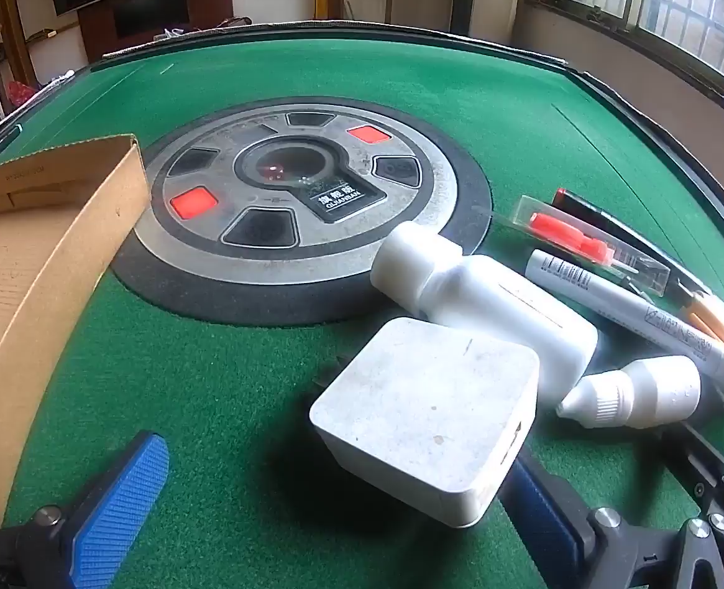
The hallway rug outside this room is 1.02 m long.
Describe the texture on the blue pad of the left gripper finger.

The blue pad is covered in fine ridges.

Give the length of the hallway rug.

The hallway rug is 1.02 m long.

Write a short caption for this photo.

A gripper reaches over a green table scattered with bottles, pens and other small items.

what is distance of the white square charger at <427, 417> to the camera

0.088 m

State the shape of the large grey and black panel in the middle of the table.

The panel is round.

